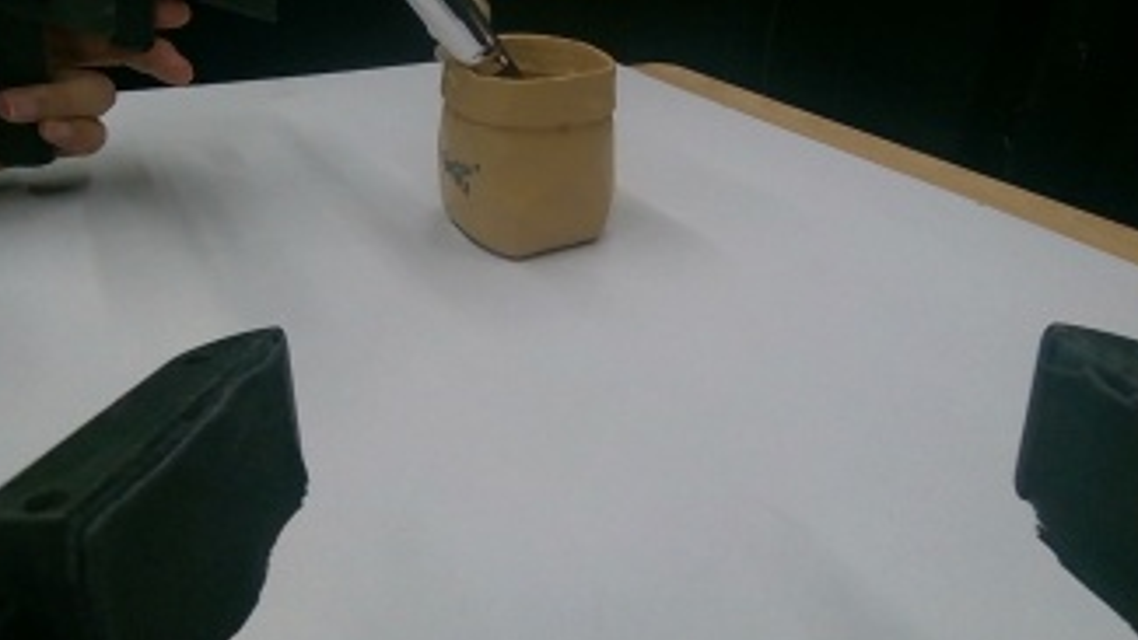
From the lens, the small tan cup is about 297 mm away.
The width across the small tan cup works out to 73 mm.
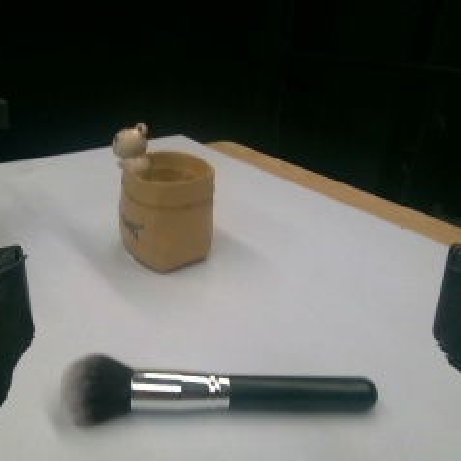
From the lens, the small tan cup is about 304 mm away.
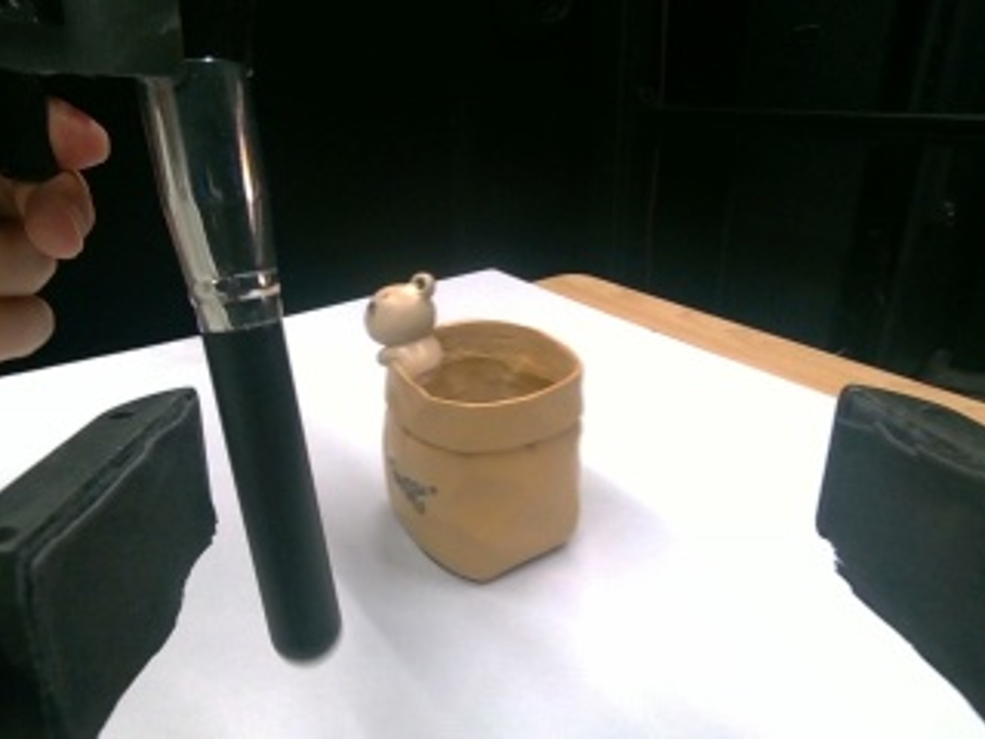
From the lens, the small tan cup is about 223 mm away.
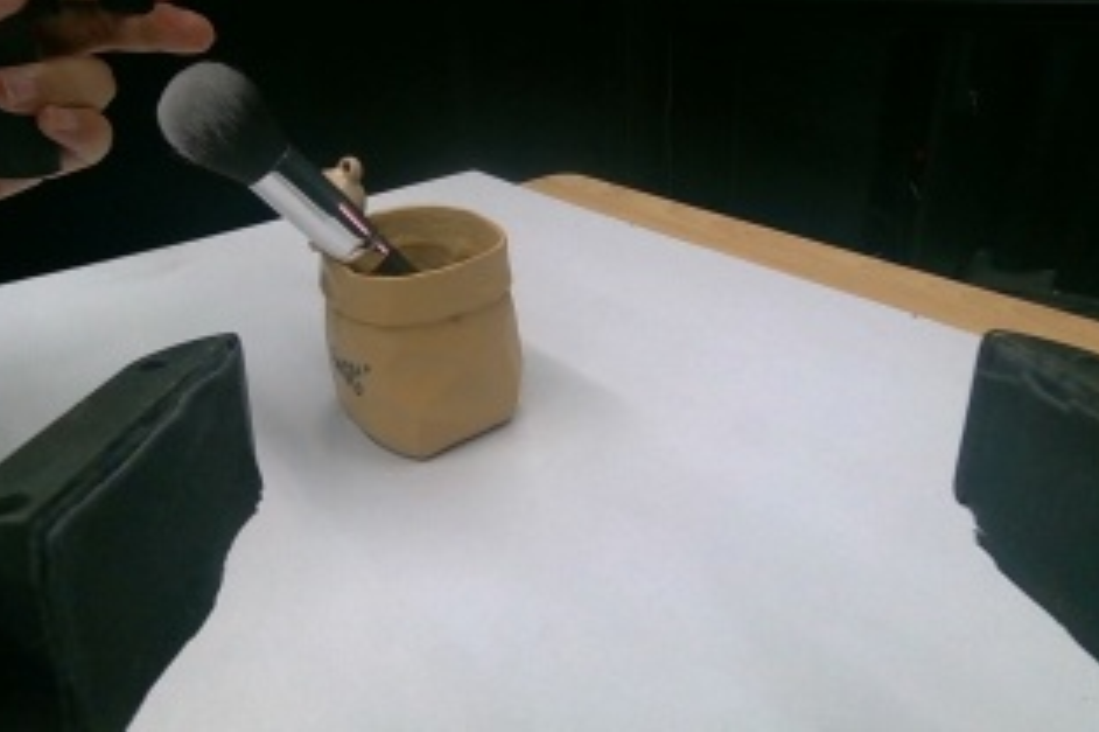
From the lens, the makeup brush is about 235 mm away.
